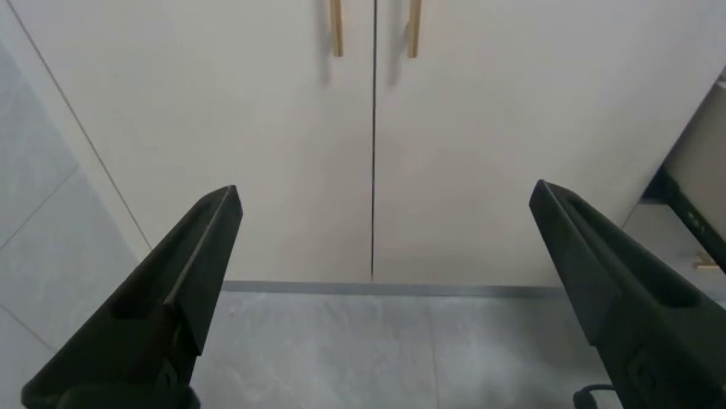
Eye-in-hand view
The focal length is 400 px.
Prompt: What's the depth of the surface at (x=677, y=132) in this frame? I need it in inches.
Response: 20.2 inches

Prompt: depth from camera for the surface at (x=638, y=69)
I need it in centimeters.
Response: 45.7 centimeters

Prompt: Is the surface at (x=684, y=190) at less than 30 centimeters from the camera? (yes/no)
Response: No

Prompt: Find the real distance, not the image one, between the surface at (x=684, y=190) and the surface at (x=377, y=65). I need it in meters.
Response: 0.442 meters

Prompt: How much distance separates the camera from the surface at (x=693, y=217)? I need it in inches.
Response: 20.1 inches

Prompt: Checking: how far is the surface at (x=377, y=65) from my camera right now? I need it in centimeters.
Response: 45.5 centimeters

